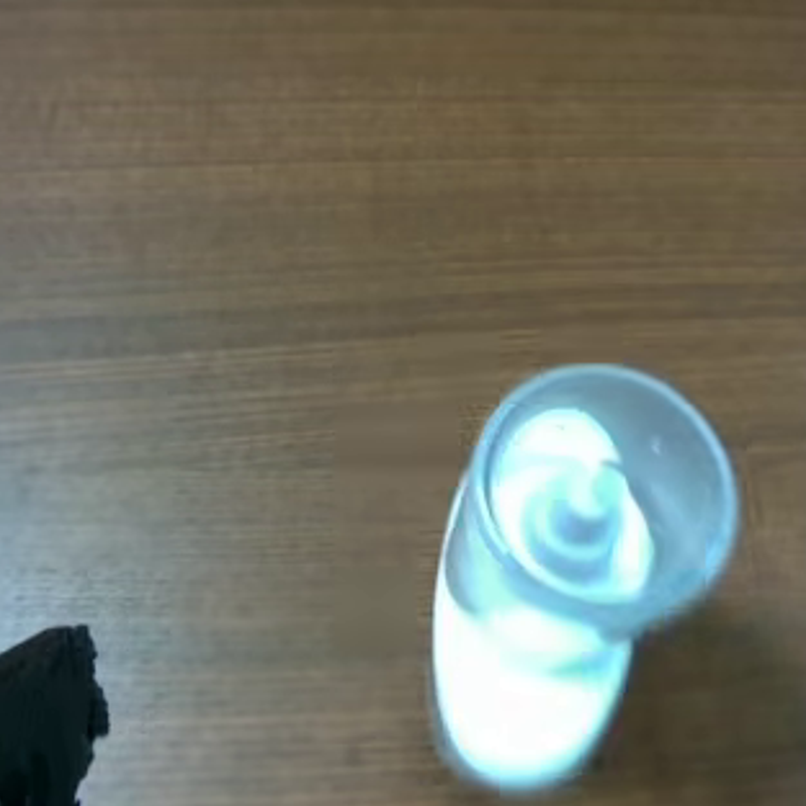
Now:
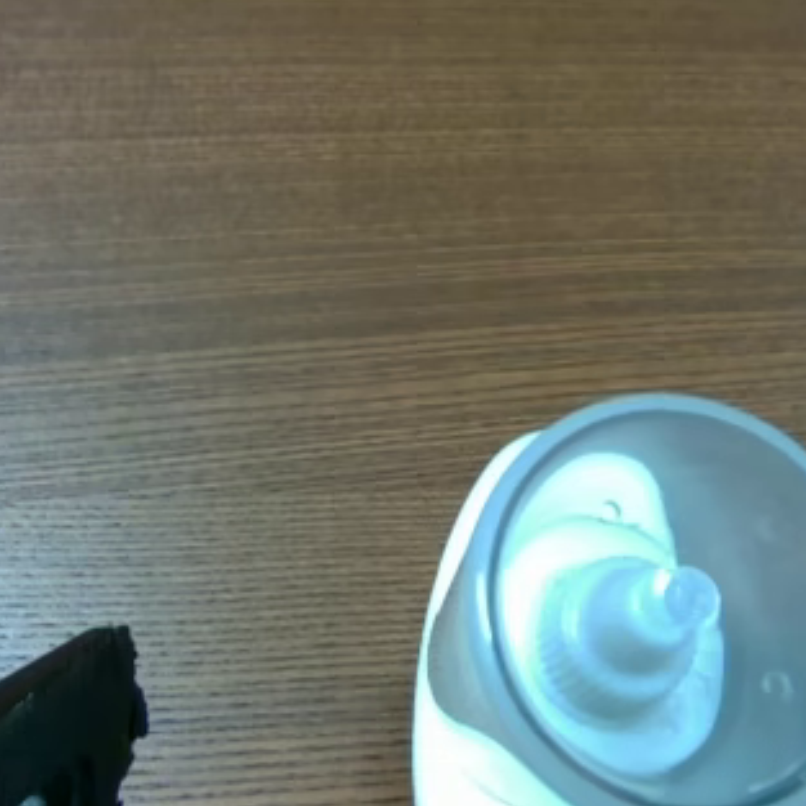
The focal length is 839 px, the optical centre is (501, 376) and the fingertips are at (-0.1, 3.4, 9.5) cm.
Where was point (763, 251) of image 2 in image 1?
[738, 268]
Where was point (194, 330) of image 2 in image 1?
[246, 331]
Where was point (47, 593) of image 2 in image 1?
[129, 547]
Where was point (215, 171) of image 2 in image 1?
[264, 194]
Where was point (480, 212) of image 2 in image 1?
[490, 232]
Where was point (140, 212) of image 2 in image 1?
[201, 229]
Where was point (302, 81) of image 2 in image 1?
[339, 116]
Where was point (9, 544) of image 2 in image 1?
[95, 507]
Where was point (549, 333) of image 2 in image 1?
[547, 337]
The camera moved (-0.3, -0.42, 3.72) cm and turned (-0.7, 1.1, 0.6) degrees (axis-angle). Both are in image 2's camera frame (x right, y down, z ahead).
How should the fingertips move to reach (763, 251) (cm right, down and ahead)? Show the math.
In image 1: (738, 268)
Lens distortion: small
Without the rotation = (738, 268) rotated by (0.7, -1.1, -0.6) degrees = (720, 256)
Shift in x = 720 − 763 = -43 px
Pixels from centre = 720 − 501 = 219 px
Depth = (focal length × move right − pixels from centre × move ahead) / shift = (839 × (-0.3) − 219 × 3.72) / (-43) = (-251.7 − 814.68) / (-43) = -1066.38 / (-43) = 24.8 cm
Right of the camera = (x − centre x) × depth / focal length = (763 − 501) × 24.8 / 839 = 7.7 cm
Down from the camera = (y − centre y) × depth / focal length = (251 − 376) × 24.8 / 839 = -3.7 cm
From the fingertips = (right, down, depth) − fingertips = (7.7, -3.7, 24.8) − (-0.1, 3.4, 9.5) = (7.8, -7.1, 15.3) cm
Between the fingers? no
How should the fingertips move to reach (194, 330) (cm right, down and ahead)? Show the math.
In image 1: (246, 331)
Lens distortion: small
Without the rotation = (246, 331) rotated by (0.7, -1.1, -0.6) degrees = (228, 323)
Shift in x = 228 − 194 = 34 px
Pixels from centre = 228 − 501 = -273 px
Depth = (focal length × move right − pixels from centre × move ahead) / shift = (839 × (-0.3) − (-273) × 3.72) / 34 = (-251.7 − (-1015.56)) / 34 = 763.86 / 34 = 22.5 cm
Right of the camera = (x − centre x) × depth / focal length = (194 − 501) × 22.5 / 839 = -8.2 cm
Down from the camera = (y − centre y) × depth / focal length = (330 − 376) × 22.5 / 839 = -1.2 cm
From the fingertips = (right, down, depth) − fingertips = (-8.2, -1.2, 22.5) − (-0.1, 3.4, 9.5) = (-8.1, -4.6, 13.0) cm
Between the fingers? no
